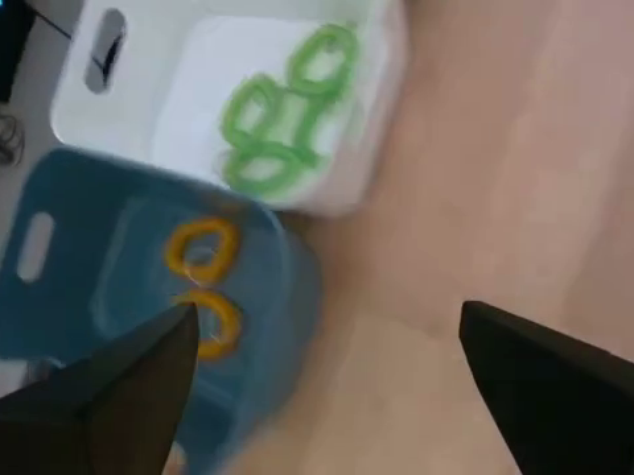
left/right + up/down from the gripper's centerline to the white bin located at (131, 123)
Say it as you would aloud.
left: one hundred nineteen millimetres, up: thirty-two millimetres

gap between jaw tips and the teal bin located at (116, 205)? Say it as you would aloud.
two hundred fifty-three millimetres

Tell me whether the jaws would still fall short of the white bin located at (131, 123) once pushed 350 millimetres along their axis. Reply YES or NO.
NO

